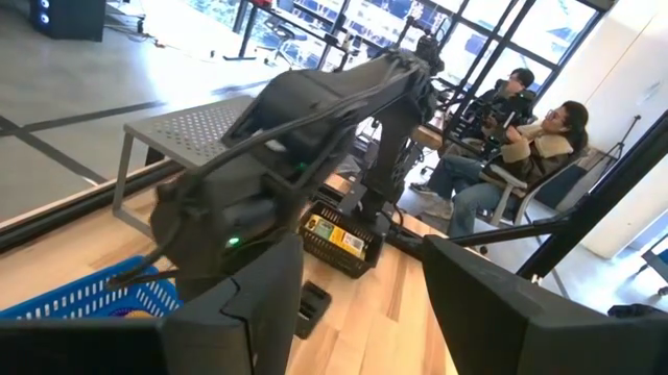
1. Please estimate how far the blue basket at [81, 300] lies ahead of the gripper tips along its pointing axis. Report lengths in cm. Just the number.
19.4
2. Lining up with the blue basket at [81, 300] — what's the left/right and up/down move for the gripper (cm)? Just the number. Positive means right and down.
-27.9, 17.4
